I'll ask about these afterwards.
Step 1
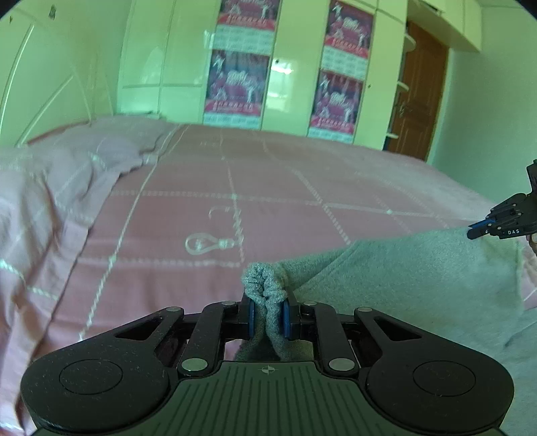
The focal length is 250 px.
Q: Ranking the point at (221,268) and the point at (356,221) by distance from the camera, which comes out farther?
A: point at (356,221)
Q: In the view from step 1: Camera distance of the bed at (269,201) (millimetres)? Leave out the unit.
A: 407
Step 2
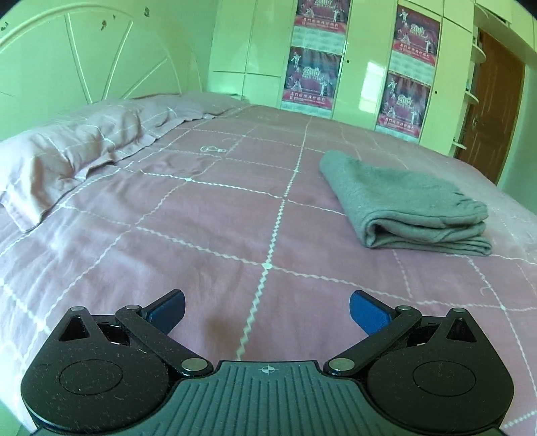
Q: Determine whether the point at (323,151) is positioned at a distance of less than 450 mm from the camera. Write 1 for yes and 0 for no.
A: 0
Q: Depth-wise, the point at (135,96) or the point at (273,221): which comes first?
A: point at (273,221)
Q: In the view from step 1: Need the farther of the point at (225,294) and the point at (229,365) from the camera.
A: point at (225,294)
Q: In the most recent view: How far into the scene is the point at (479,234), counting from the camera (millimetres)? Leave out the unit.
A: 326
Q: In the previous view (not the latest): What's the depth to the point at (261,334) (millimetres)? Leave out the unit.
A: 119
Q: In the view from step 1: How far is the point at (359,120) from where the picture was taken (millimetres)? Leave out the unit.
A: 1785
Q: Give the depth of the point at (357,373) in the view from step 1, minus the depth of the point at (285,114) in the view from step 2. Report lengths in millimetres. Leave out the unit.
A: -1097
